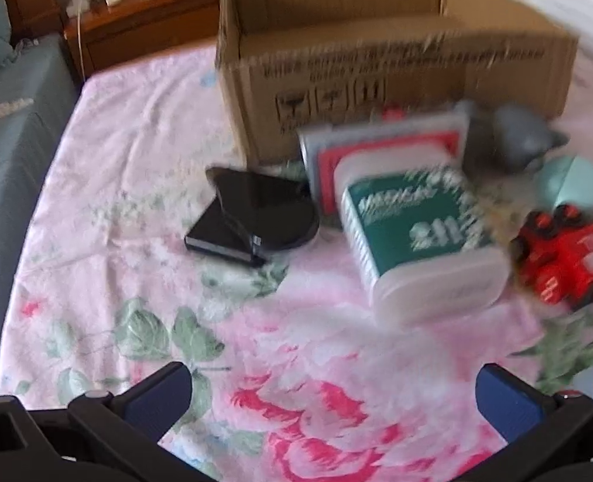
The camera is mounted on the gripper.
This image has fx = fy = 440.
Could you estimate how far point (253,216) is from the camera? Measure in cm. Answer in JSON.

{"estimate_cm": 23.0}

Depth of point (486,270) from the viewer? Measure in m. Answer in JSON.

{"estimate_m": 0.170}

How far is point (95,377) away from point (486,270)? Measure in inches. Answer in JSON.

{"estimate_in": 7.6}

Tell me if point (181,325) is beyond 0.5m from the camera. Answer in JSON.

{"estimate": false}

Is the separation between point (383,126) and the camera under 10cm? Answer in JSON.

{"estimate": false}

